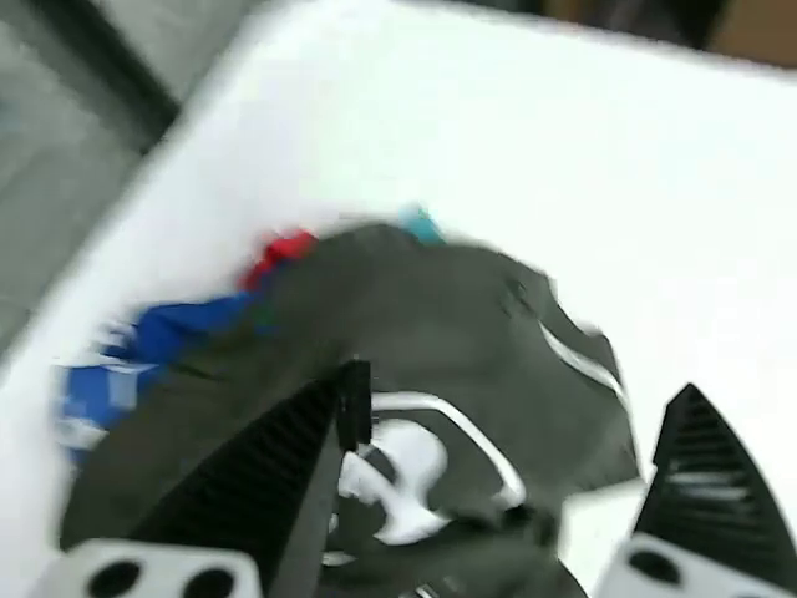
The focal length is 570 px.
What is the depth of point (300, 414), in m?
0.111
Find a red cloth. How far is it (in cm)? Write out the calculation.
Position in the image: (287, 248)
Edges: (240, 280), (309, 233)
Apparent span = √((309 - 240)² + (280 - 233)²) = 83 px
Actual span ≈ 5.3 cm
Distance from the camera = focal length · actual span / apparent span = 570 · 5.3 / 83 = 36.4 cm
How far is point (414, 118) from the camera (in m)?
0.376
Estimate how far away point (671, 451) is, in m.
0.095
